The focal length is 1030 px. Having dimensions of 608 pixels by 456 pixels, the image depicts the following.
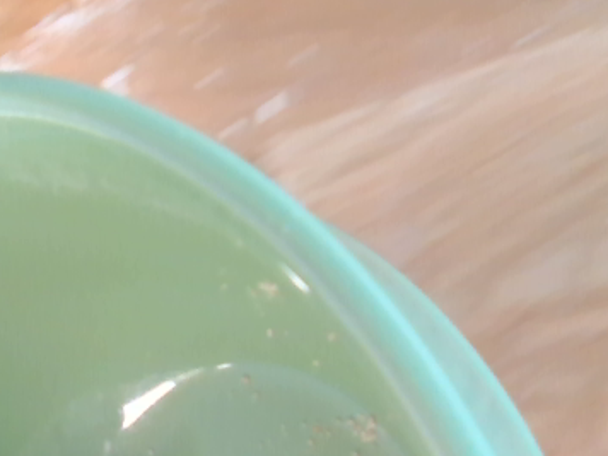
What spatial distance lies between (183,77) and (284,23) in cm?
2.9

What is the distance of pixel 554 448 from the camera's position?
0.684 feet

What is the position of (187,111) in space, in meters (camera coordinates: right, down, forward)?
(-0.028, -0.028, 0.248)

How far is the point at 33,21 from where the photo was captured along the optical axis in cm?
26.9

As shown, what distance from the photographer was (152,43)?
254 mm

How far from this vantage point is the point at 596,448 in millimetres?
206

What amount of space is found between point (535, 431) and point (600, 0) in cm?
8.8

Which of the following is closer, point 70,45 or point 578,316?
point 578,316

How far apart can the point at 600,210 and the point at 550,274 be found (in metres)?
0.016

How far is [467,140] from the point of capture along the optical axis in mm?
220

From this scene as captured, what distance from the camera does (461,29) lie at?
0.223m

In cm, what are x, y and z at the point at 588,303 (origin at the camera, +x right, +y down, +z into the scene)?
(5.6, 1.5, 20.8)

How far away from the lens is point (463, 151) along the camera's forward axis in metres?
0.220

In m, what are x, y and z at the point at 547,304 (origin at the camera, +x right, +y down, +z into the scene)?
(0.049, 0.015, 0.211)

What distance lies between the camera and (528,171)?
0.704ft

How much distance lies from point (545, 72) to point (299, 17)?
0.192ft

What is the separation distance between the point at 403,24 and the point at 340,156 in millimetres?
32

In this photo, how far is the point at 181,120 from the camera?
0.813 ft

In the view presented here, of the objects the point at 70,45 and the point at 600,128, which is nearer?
the point at 600,128
